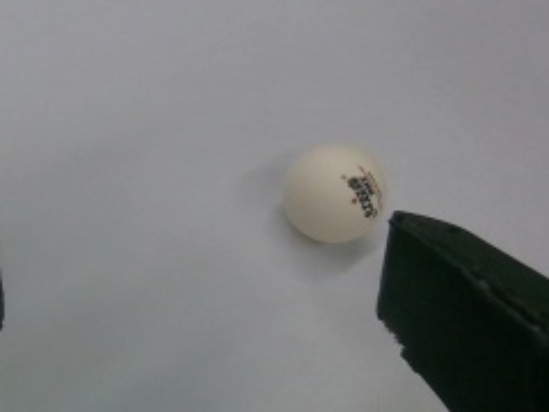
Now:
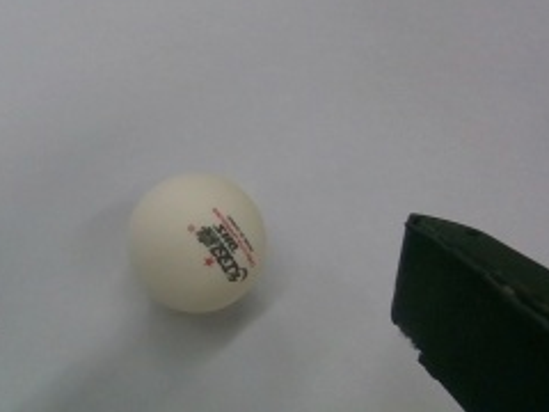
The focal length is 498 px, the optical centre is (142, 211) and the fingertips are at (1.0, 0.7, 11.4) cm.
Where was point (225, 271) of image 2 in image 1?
[363, 209]
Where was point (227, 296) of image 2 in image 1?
[358, 230]
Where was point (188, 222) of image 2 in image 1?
[341, 172]
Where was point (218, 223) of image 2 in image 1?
[362, 175]
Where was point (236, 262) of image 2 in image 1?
[371, 203]
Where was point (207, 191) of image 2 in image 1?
[352, 154]
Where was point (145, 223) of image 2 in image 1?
[298, 175]
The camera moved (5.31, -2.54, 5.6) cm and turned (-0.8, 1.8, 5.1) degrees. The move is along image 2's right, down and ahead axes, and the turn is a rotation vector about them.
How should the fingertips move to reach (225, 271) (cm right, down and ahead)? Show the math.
Same point in image 1: (363, 209)
Lens distortion: small
With the camera's turn undone = (363, 209) rotated by (0.8, -1.8, -5.1) degrees = (343, 183)
Disparity in x = 343 − 225 = 118 px
Pixels from centre = 343 − 142 = 201 px
Depth = (focal length × move right − pixels from centre × move ahead) / disparity = (498 × 5.31 − 201 × 5.6) / 118 = (2644.38 − 1125.6) / 118 = 1518.78 / 118 = 12.9 cm
Right of the camera = (x − centre x) × depth / focal length = (225 − 142) × 12.9 / 498 = 2.1 cm
Down from the camera = (y − centre y) × depth / focal length = (271 − 211) × 12.9 / 498 = 1.6 cm
Offset = (right, down, depth) − fingertips = (2.1, 1.6, 12.9) − (1.0, 0.7, 11.4) = (1.1, 0.9, 1.5) cm
Between the fingers? maybe
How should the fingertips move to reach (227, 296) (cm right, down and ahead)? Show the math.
Same point in image 1: (358, 230)
Lens distortion: small
With the camera's turn undone = (358, 230) rotated by (0.8, -1.8, -5.1) degrees = (340, 205)
Disparity in x = 340 − 227 = 113 px
Pixels from centre = 340 − 142 = 198 px
Depth = (focal length × move right − pixels from centre × move ahead) / disparity = (498 × 5.31 − 198 × 5.6) / 113 = (2644.38 − 1108.8) / 113 = 1535.58 / 113 = 13.6 cm
Right of the camera = (x − centre x) × depth / focal length = (227 − 142) × 13.6 / 498 = 2.3 cm
Down from the camera = (y − centre y) × depth / focal length = (296 − 211) × 13.6 / 498 = 2.3 cm
Offset = (right, down, depth) − fingertips = (2.3, 2.3, 13.6) − (1.0, 0.7, 11.4) = (1.3, 1.6, 2.2) cm
Between the fingers? no
